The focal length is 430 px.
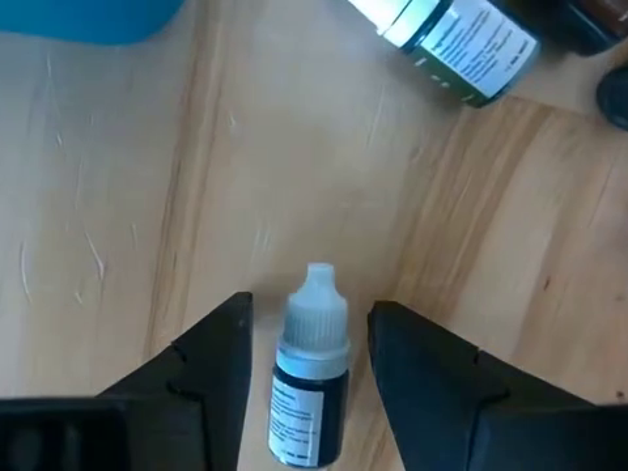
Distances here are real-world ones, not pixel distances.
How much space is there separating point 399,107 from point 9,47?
94 mm

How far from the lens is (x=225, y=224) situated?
4.22 inches

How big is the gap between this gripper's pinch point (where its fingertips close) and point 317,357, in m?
0.012

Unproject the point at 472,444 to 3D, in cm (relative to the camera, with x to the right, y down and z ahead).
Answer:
(2.3, 3.1, 6.4)

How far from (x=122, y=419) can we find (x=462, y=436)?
0.054m

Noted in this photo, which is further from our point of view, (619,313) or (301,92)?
(619,313)

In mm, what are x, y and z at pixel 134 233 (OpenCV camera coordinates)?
(-46, 0, 104)

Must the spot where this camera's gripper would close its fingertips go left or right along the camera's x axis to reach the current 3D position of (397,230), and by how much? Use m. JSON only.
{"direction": "right", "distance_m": 0.022}

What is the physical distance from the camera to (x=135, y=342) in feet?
0.356

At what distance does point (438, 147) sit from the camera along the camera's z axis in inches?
4.44

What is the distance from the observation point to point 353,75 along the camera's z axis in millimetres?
106

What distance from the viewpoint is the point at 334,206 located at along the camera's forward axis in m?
0.111

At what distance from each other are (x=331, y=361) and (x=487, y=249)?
5.3cm

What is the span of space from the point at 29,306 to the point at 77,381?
24 mm

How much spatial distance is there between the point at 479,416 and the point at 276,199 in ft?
0.219

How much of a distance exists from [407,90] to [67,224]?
92mm

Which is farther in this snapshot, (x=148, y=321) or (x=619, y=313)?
(x=619, y=313)

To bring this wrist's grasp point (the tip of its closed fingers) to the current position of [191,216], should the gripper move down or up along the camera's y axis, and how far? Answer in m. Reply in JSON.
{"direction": "up", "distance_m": 0.025}

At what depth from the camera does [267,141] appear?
0.105m

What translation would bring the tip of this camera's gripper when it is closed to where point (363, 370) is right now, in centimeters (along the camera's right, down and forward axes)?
(1.4, 1.8, 1.1)

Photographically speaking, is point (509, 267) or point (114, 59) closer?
point (114, 59)

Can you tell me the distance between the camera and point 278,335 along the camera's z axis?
115 mm

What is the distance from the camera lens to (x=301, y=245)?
112 mm

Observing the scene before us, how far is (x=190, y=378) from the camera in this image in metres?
0.061

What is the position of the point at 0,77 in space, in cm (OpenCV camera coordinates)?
(-7.3, -3.7, 9.2)
